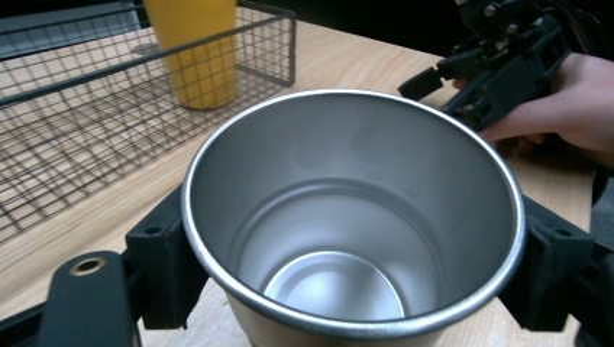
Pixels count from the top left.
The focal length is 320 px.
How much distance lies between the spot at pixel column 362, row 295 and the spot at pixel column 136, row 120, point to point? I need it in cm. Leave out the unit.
26.8
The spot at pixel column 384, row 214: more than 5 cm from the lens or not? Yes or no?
yes
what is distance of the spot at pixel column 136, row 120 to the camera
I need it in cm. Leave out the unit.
29.1
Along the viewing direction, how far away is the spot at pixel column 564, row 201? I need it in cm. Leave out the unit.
23.3
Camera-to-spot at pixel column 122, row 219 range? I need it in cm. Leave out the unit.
20.4
